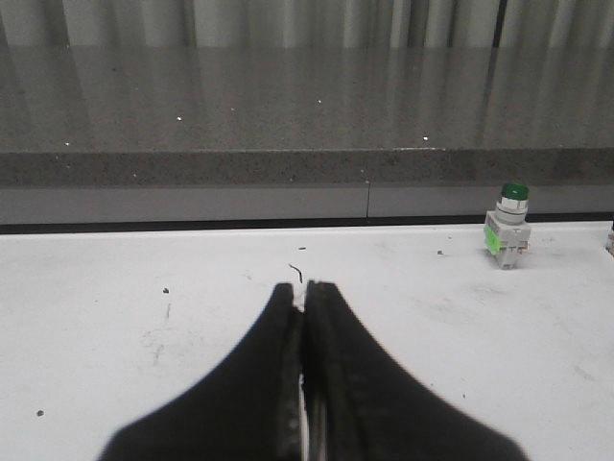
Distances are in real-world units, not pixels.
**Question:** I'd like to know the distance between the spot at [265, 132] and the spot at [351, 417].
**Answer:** approx. 49.5 cm

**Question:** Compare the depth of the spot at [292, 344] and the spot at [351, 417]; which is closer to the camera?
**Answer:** the spot at [351, 417]

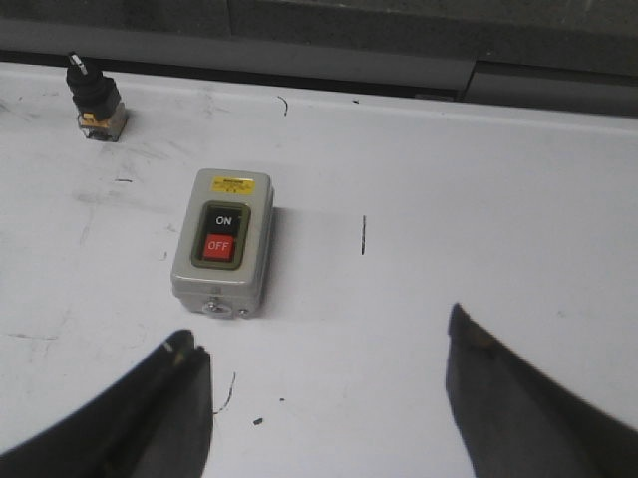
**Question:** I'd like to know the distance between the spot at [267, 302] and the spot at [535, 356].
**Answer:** approx. 19.3 cm

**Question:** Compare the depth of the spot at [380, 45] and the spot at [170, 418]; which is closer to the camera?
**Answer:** the spot at [170, 418]

